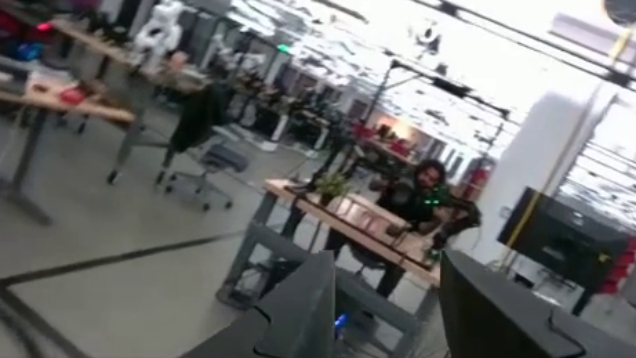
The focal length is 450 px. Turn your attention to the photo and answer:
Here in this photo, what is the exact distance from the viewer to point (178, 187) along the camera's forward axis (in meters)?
4.378

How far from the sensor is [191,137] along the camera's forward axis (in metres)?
4.118

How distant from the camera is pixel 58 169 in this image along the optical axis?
11.537 feet

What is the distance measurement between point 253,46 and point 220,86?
1084 millimetres

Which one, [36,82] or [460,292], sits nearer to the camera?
[460,292]

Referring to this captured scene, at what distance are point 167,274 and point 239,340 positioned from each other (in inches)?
118.81

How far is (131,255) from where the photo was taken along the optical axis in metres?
2.876

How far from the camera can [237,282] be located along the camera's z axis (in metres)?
2.971

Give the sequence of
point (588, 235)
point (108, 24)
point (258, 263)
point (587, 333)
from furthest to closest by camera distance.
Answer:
point (108, 24) > point (258, 263) > point (588, 235) > point (587, 333)

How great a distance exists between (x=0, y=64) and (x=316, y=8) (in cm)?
326.1

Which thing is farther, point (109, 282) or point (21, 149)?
point (21, 149)

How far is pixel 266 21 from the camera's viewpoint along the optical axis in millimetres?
4928

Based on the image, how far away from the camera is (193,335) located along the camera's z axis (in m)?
2.419

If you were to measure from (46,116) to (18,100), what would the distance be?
585mm

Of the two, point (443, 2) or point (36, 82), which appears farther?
point (443, 2)

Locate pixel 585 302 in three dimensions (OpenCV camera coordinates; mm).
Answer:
(1450, 665, 2307)

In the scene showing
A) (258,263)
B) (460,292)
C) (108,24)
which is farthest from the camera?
(108,24)

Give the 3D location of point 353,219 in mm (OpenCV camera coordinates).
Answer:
(221, 243, 2696)

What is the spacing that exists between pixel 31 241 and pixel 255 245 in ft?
4.104

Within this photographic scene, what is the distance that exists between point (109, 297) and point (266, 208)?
3.268 feet

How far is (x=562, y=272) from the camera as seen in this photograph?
2417 millimetres

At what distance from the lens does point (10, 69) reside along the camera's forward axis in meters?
2.204

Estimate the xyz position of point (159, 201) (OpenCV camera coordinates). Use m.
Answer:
(-1.343, 0.190, 3.865)
